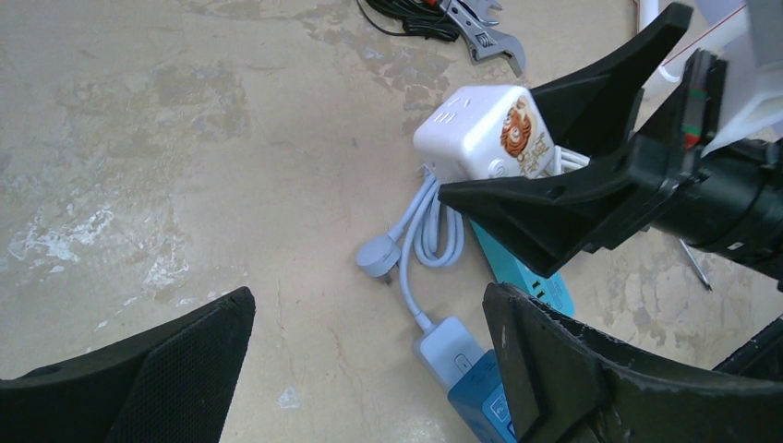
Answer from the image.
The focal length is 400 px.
Turn this photo 90° to the right: does the plug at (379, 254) end up below or above the teal power strip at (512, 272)?
Answer: Above
Where would you grab the teal power strip, its left or right side, to pull it out toward the nearest side edge of the image?
Answer: Right
